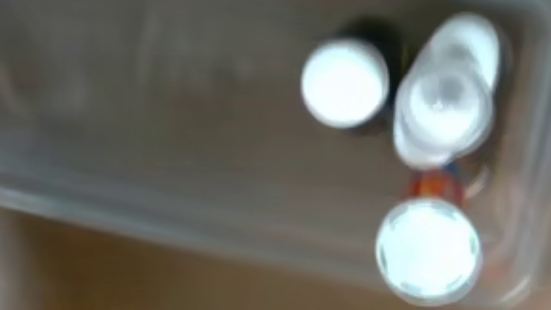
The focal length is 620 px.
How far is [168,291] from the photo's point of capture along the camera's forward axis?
38.8 centimetres

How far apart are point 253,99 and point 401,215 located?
0.550 ft

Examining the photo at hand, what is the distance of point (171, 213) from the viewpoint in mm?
378

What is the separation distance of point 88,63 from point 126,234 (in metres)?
0.101

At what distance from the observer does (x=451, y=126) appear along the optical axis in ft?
0.707

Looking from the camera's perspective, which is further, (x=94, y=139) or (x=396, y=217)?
(x=94, y=139)

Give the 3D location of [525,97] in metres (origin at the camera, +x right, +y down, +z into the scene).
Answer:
(0.133, -0.030, 0.310)

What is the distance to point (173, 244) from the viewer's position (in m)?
0.381

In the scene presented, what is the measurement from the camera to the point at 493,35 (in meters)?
0.221

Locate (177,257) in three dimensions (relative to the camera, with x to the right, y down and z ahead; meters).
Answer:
(-0.055, 0.060, 0.382)

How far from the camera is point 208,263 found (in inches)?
14.86

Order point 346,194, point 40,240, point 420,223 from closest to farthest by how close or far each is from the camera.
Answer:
1. point 420,223
2. point 346,194
3. point 40,240

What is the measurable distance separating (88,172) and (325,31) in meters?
0.163

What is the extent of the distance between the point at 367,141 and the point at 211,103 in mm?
90

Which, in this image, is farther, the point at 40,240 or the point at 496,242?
the point at 40,240

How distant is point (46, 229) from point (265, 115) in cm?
15.2

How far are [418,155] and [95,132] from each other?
0.708 ft

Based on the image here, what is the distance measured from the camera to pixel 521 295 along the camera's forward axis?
12.98 inches

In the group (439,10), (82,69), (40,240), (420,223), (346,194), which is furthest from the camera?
(40,240)

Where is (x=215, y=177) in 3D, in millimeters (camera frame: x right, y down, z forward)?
(-32, 13, 366)

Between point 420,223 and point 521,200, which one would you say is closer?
point 420,223

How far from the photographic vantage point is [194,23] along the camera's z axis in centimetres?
35.3

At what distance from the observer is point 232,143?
36.0cm
